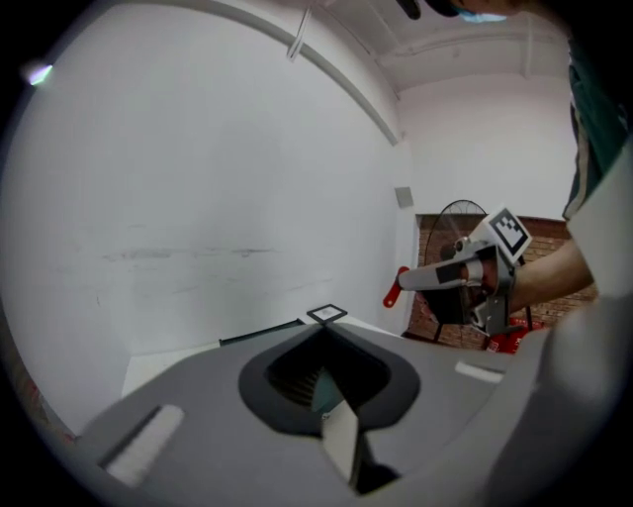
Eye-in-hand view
Can you tell how far the spot at (210, 194) is from the camera?
It's about 33cm away.
Can you tell how far the spot at (301, 159) is from the camera?
It's about 52cm away.
Can you tell how far the spot at (418, 160) is from the camera?
It's about 118cm away.
Can you tell how far the spot at (359, 129) is from the camera?
It's about 79cm away.
Can you tell how far the spot at (280, 193) is from the camera?
It's about 48cm away.
Can you tell how far the spot at (201, 291) is from the camera?
It's about 34cm away.
What's the 3D distance the spot at (418, 160) to the spot at (359, 129)?
I'd say 84cm.
please estimate depth for the spot at (421, 324)
Its depth is about 135cm.
